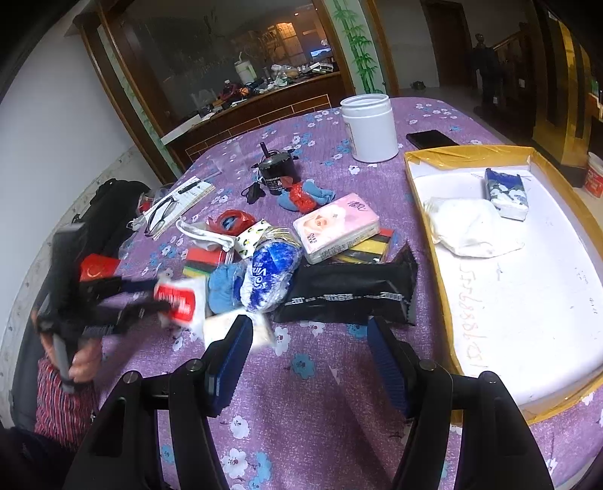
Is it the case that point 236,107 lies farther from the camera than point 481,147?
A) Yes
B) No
A
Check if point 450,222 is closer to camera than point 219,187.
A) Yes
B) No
A
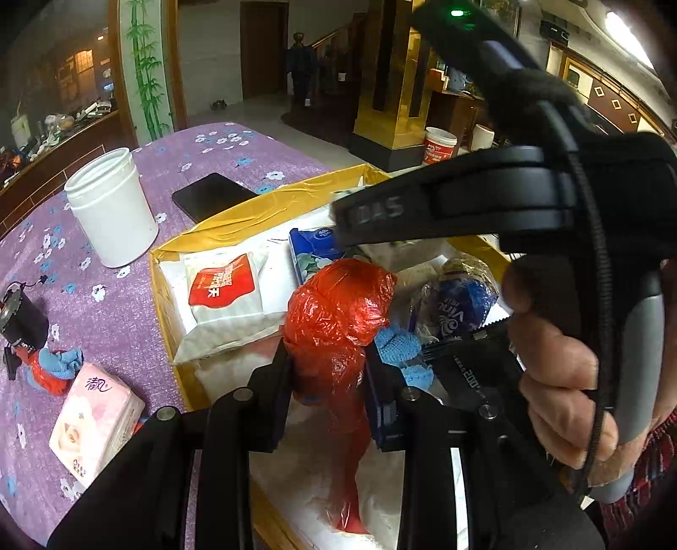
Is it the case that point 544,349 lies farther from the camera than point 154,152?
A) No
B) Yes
A
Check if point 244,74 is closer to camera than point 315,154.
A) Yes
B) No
B
